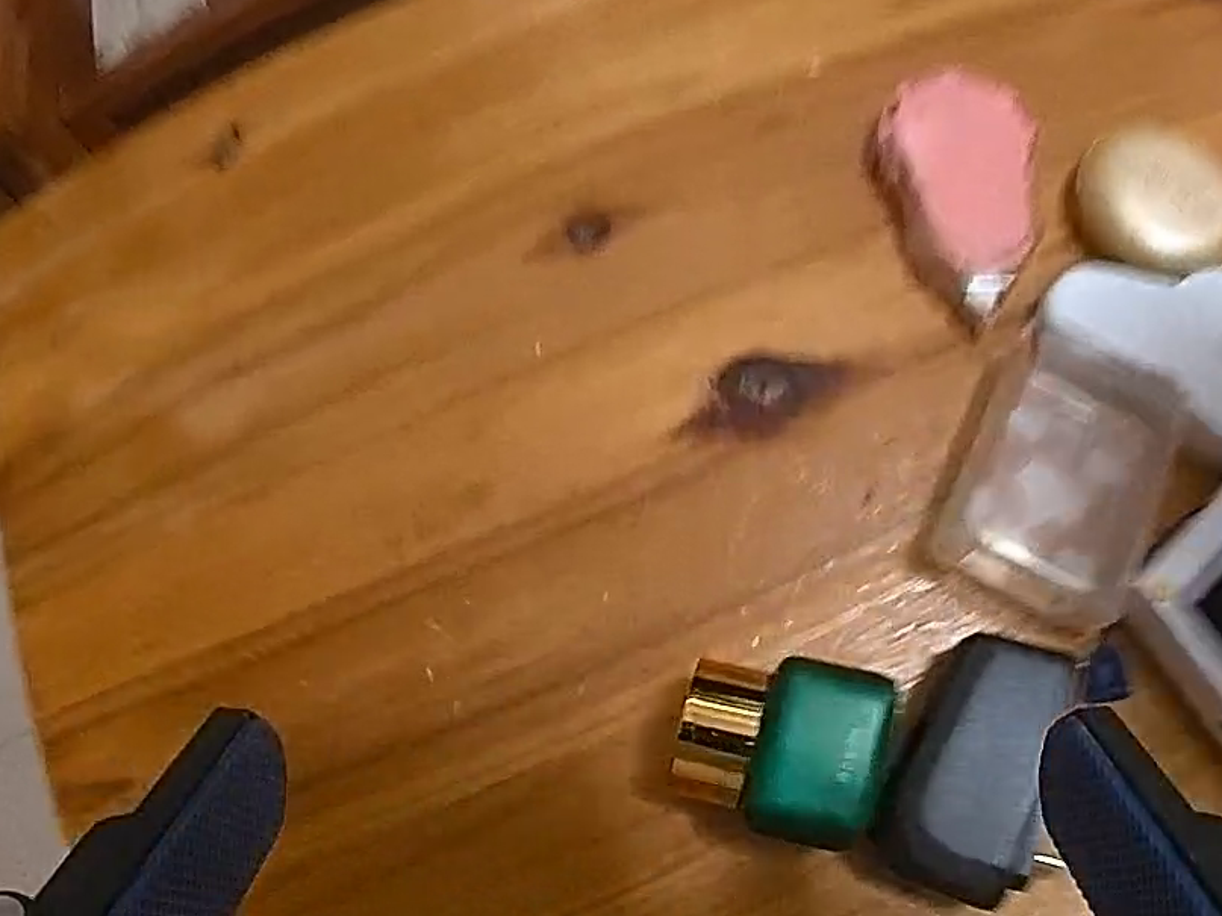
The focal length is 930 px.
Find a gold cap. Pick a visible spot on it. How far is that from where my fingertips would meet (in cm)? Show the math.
Where the fingertips would meet: at (653, 696), depth: about 13.1 cm
Gold cap: at (723, 701), depth: about 18.5 cm
Ahead = object depth - fingertip depth = 18.5 - 13.1 = 5.4 cm
Right of the fingertips: about 1.4 cm
Down from the fingertips: about 1.6 cm
Total distance = sqrt(ahead^2 + right^2 + down^2) = sqrt(5.4^2 + 1.4^2 + 1.6^2) = 5.8 cm
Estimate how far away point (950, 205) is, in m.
0.235
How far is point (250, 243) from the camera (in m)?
0.270
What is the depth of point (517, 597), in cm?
22.6
